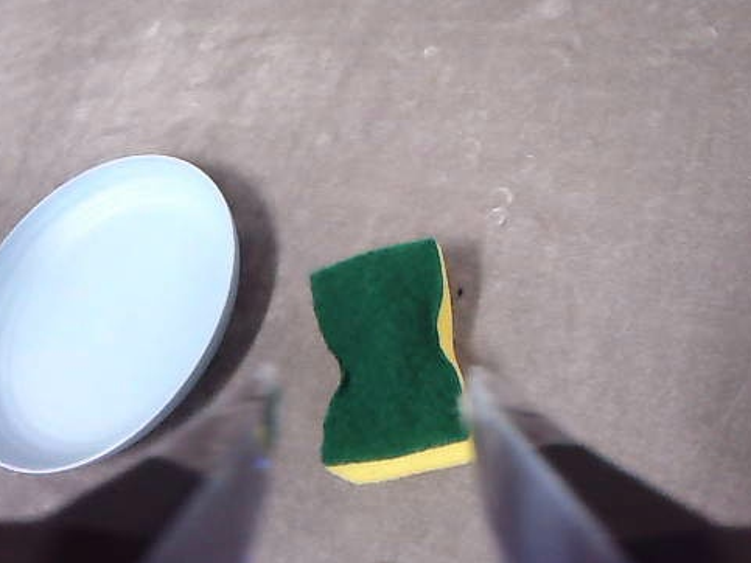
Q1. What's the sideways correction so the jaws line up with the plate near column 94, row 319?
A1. left by 17.0 centimeters

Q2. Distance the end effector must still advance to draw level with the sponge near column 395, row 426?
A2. about 13.1 centimeters

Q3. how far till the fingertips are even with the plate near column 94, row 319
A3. about 26.9 centimeters

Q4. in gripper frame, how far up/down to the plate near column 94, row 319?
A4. down by 11.9 centimeters

